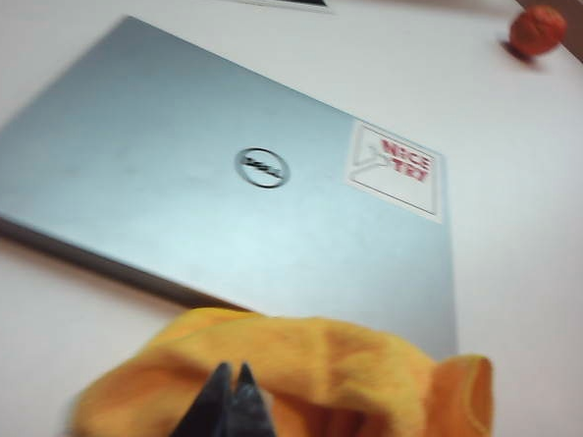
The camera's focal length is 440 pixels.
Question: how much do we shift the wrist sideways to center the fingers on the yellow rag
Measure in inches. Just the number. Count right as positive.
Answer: +1.4

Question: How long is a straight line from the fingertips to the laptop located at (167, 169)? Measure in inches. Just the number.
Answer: 8.8

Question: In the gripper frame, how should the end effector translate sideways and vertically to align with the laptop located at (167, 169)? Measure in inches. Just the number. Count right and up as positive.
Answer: -2.6, -1.8

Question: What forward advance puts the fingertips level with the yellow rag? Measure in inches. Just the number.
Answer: 2.8

